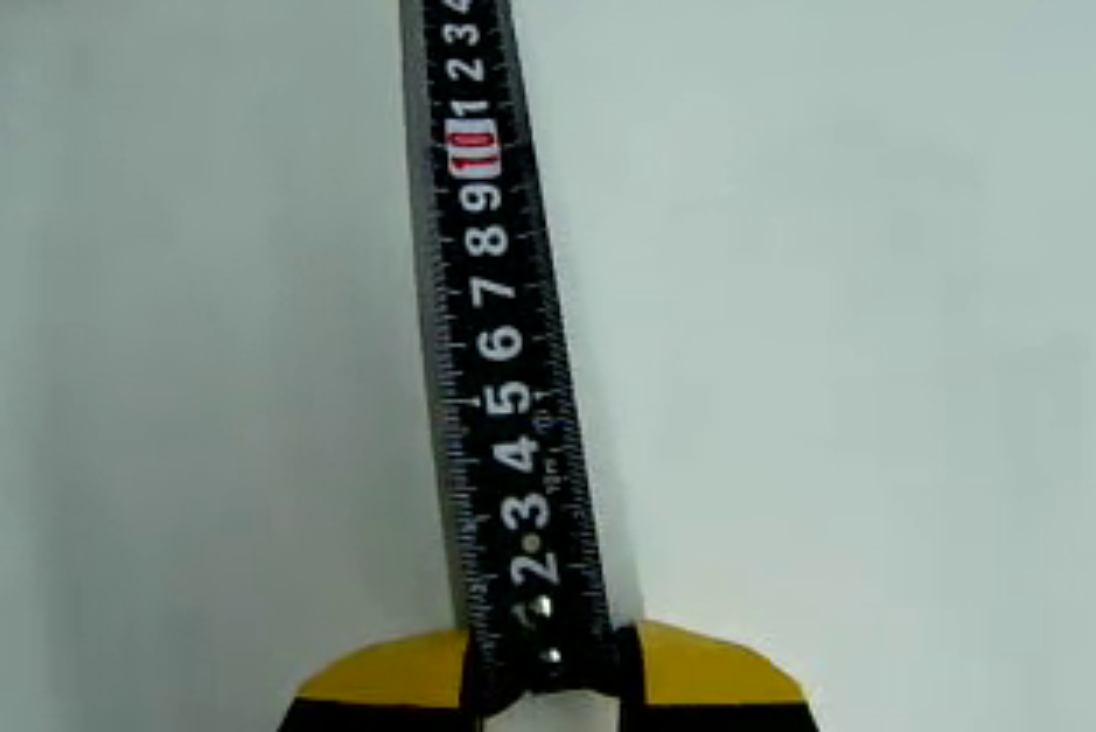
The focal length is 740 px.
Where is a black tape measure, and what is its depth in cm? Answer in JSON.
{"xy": [512, 453], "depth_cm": 11.5}
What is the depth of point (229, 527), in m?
0.13
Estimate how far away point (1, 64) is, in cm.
17.0
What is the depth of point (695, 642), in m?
0.09
